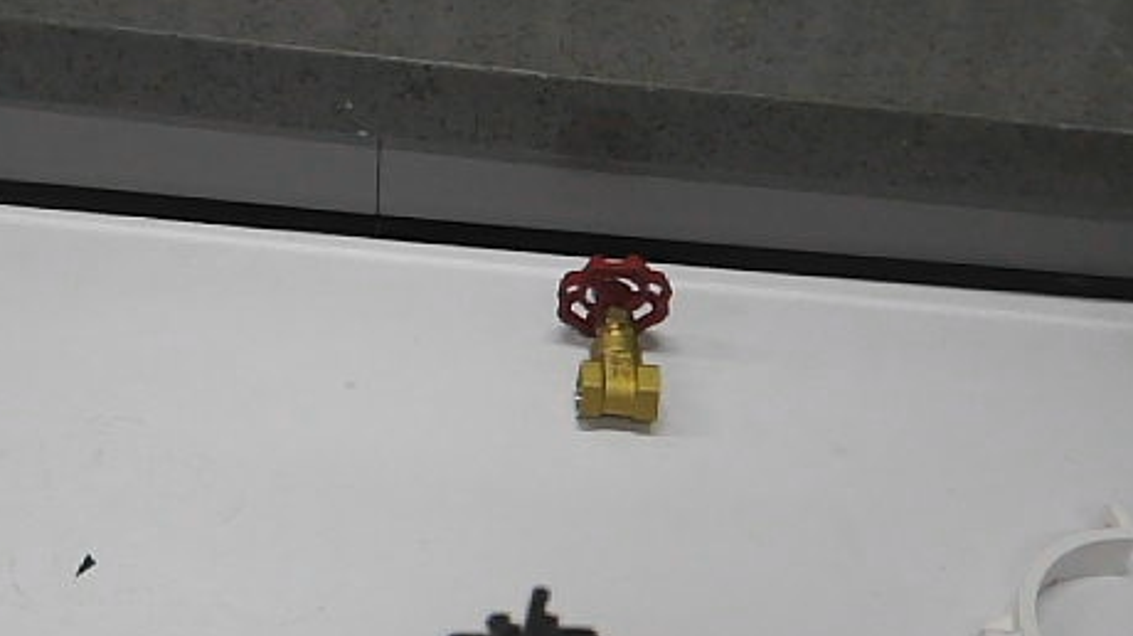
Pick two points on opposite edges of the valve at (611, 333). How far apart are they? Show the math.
Real span ≈ 7.1 cm
Opposite edges: (605, 414), (617, 259)
Apparent span = √((617 - 605)² + (414 - 259)²) = 155 px
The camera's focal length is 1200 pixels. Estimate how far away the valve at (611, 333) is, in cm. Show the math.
Distance = focal length · real span / apparent span = 1200 · 7.1 / 155 = 55.0 cm
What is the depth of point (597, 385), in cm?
51.2
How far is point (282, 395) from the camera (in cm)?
51.6
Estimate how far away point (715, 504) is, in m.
0.49
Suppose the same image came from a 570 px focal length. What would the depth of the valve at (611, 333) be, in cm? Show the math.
Distance = focal length · real span / apparent span = 570 · 7.1 / 155 = 26.1 cm
